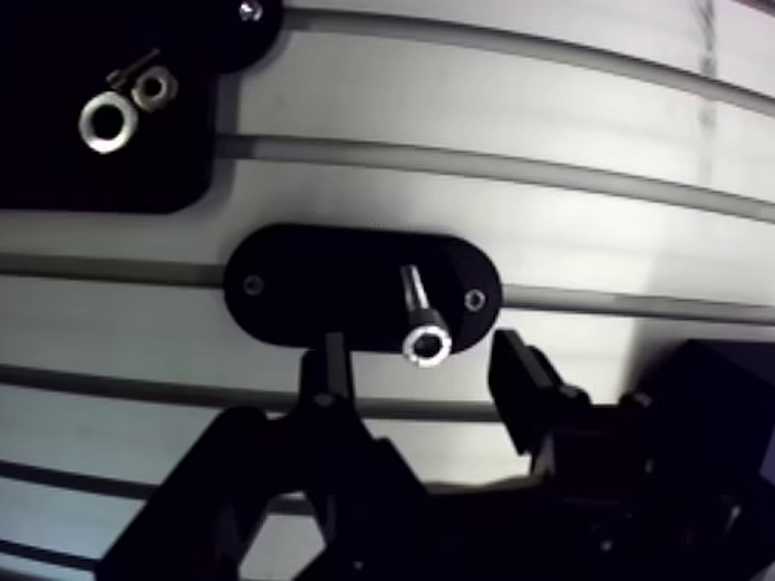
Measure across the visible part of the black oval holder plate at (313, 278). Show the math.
True span: about 10.3 cm
Edge pixels: (224, 281), (501, 298)
Span in pixels = sqrt((501 - 224)^2 + (298 - 281)^2) = 278 px
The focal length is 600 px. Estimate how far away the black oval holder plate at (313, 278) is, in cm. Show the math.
Distance = focal length * true span / span in pixels = 600 * 10.3 / 278 = 22.2 cm
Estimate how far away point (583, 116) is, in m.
0.211
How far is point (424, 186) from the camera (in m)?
0.219
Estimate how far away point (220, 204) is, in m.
0.221
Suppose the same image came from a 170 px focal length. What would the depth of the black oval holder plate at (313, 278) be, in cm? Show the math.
Distance = focal length * true span / span in pixels = 170 * 10.3 / 278 = 6.3 cm
